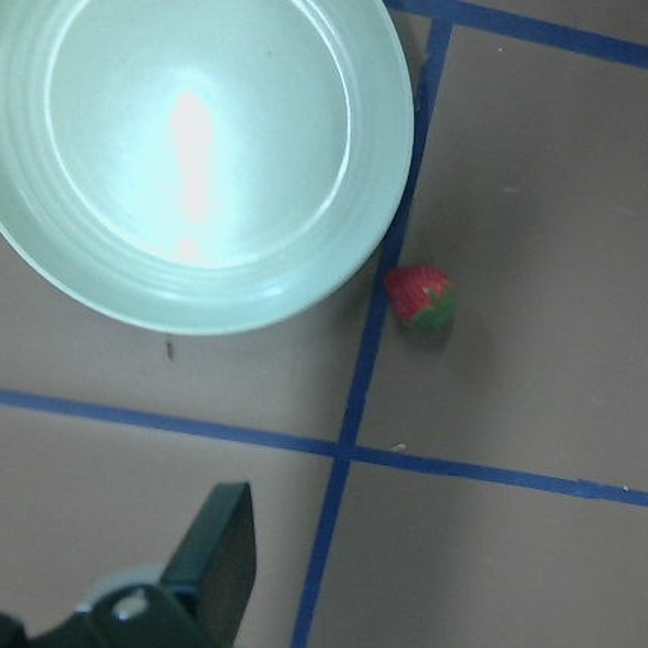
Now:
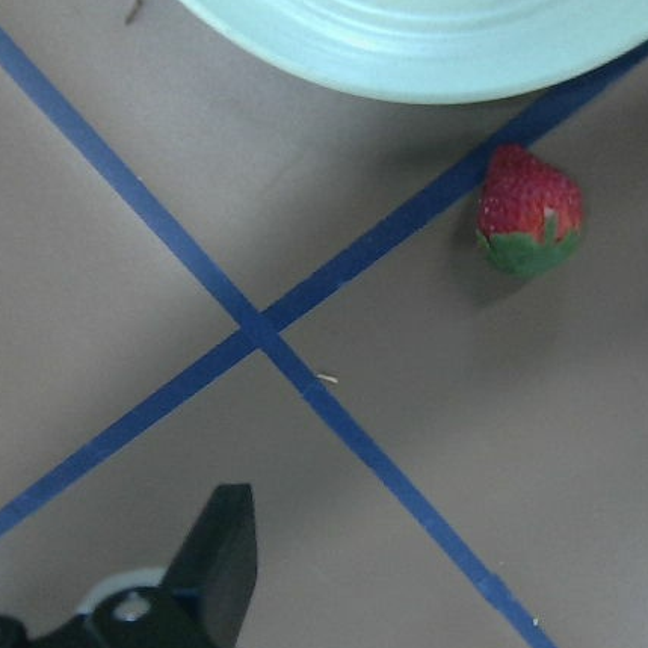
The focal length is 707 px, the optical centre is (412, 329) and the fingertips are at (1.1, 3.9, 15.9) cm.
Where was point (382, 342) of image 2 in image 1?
[409, 407]
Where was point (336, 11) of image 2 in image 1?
[263, 282]
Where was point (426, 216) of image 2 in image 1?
[378, 333]
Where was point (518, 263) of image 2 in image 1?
[433, 322]
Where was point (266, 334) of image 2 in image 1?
[349, 450]
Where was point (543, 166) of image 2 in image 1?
[407, 270]
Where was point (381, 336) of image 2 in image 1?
[406, 404]
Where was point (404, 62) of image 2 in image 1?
[310, 279]
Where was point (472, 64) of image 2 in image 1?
[339, 255]
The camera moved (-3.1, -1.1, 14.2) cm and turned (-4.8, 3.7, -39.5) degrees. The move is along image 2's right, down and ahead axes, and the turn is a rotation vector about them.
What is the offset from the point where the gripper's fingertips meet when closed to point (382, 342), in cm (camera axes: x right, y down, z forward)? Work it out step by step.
In image 1: (409, 407)
Lens distortion: small
With the camera's turn undone = (409, 407) rotated by (4.8, -3.7, 39.5) degrees = (338, 317)
Shift in x = 338 - 382 = -44 px
Pixels from centre = 338 - 412 = -74 px
Depth = (focal length * move right - pixels from centre * move ahead) / shift = (707 * (-3.1) - (-74) * 14.2) / (-44) = (-2191.7 - (-1050.8)) / (-44) = -1140.9 / (-44) = 25.9 cm
Right of the camera = (x - centre x) * depth / focal length = (382 - 412) * 25.9 / 707 = -1.1 cm
Down from the camera = (y - centre y) * depth / focal length = (342 - 329) * 25.9 / 707 = 0.5 cm
Offset = (right, down, depth) - fingertips = (-1.1, 0.5, 25.9) - (1.1, 3.9, 15.9) = (-2.2, -3.4, 10.0) cm
Between the fingers? no
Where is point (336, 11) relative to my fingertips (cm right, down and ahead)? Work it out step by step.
In image 1: (263, 282)
Lens distortion: small
With the camera's turn undone = (263, 282) rotated by (4.8, -3.7, 39.5) degrees = (302, 123)
Shift in y = 123 - 11 = 112 px
Pixels from centre = 123 - 329 = -206 px
Depth = (focal length * move down - pixels from centre * move ahead) / shift = (707 * (-1.1) - (-206) * 14.2) / 112 = (-777.7 - (-2925.2)) / 112 = 2147.5 / 112 = 19.2 cm
Right of the camera = (x - centre x) * depth / focal length = (336 - 412) * 19.2 / 707 = -2.1 cm
Down from the camera = (y - centre y) * depth / focal length = (11 - 329) * 19.2 / 707 = -8.6 cm
Offset = (right, down, depth) - fingertips = (-2.1, -8.6, 19.2) - (1.1, 3.9, 15.9) = (-3.2, -12.5, 3.3) cm
Between the fingers? no
